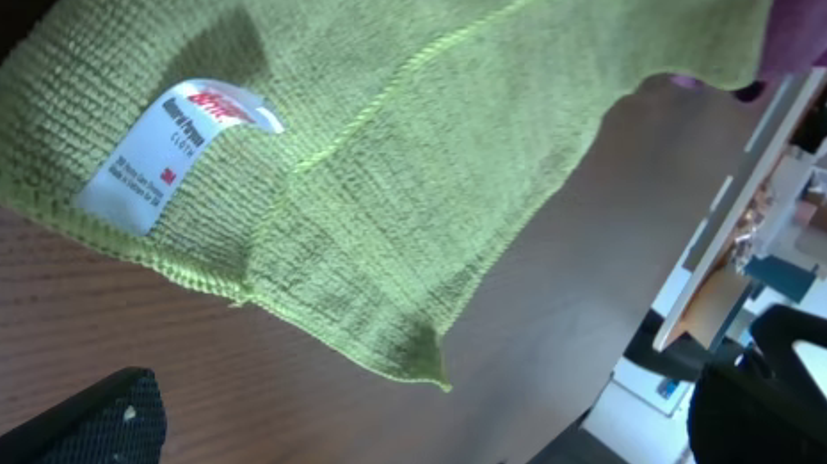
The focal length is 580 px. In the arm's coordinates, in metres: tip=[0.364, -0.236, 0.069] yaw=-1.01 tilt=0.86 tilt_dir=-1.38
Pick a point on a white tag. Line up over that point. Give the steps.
White tag: at (203, 105)
Going straight down, the gripper lands at: (206, 213)
Gap right in the image ≈ 0.005 m
Gap up in the image ≈ 0.028 m
Image right, in the arm's axes = (cos(yaw), sin(yaw)) = (cos(-1.01), sin(-1.01)) = (0.532, -0.847)
Image up, in the arm's axes = (-sin(yaw), cos(yaw)) = (0.847, 0.532)
Move = gap right * image right + gap up * image up = 0.005 * (0.532, -0.847) + 0.028 * (0.847, 0.532) = (0.026, 0.011) m
New position = tip + move = (0.364, -0.236) + (0.026, 0.011) = (0.390, -0.225) m
Length of the move = sqrt(0.026^2 + 0.011^2) = 0.028 m
Lined up to begin with (within 0.02 m)? 0.028 >= 0.02, so no
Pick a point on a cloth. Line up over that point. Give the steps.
Cloth: at (440, 6)
Going straight down, the gripper lands at: (206, 213)
Gap right in the image ≈ 0.072 m
Gap up in the image ≈ 0.024 m
Image right, in the arm's axes = (cos(yaw), sin(yaw)) = (cos(-1.01), sin(-1.01)) = (0.532, -0.847)
Image up, in the arm's axes = (-sin(yaw), cos(yaw)) = (0.847, 0.532)
Move = gap right * image right + gap up * image up = 0.072 * (0.532, -0.847) + 0.024 * (0.847, 0.532) = (0.059, -0.048) m
New position = tip + move = (0.364, -0.236) + (0.059, -0.048) = (0.423, -0.284) m
Length of the move = sqrt(0.059^2 + (-0.048)^2) = 0.076 m
Lined up to begin with (within 0.02 m)? 0.076 >= 0.02, so no
